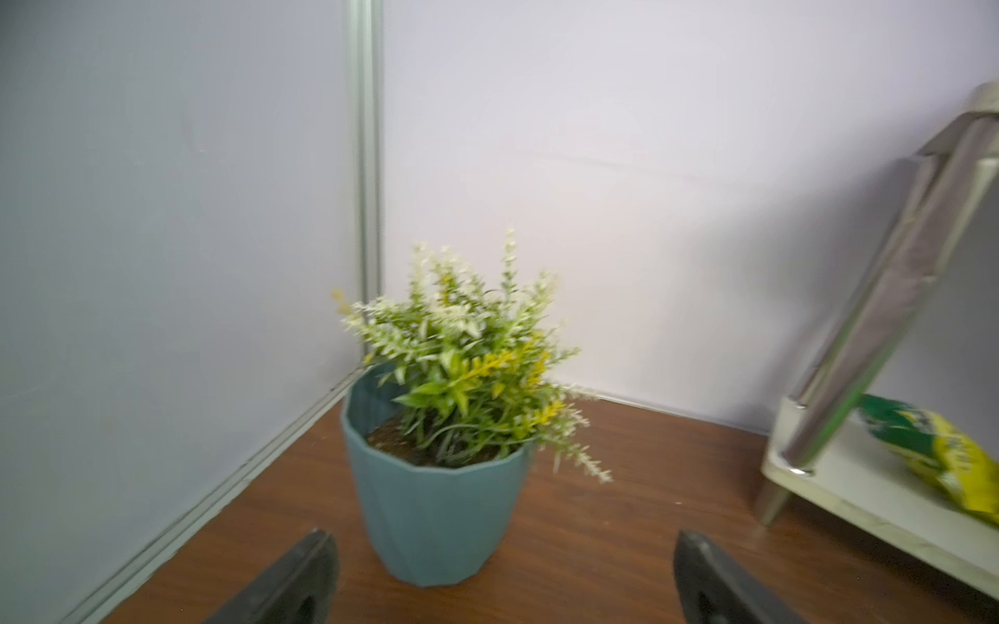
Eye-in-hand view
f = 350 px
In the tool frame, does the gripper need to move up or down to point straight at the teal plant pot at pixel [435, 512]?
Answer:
down
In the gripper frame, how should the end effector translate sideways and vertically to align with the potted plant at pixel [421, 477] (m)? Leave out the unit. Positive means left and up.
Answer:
0.043, -0.062
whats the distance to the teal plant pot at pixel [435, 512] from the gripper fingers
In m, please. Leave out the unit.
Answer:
0.123
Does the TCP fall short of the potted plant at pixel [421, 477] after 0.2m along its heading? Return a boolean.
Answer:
false
